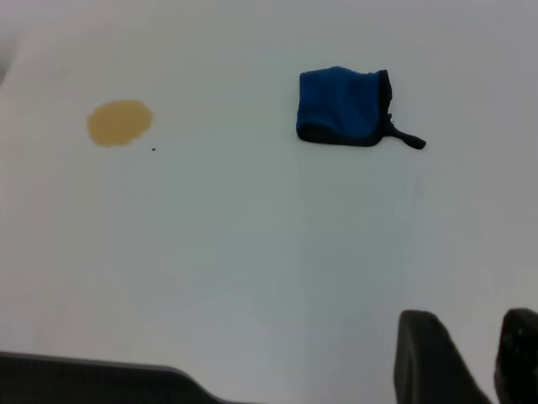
What does the tea stain measure across in centimetres? Leave out the unit.
Answer: 7.8
I'm wondering how far the blue rag located at (343, 105) is from the tea stain located at (120, 123). Give it in centimetres. Leave out the unit.
Answer: 26.9
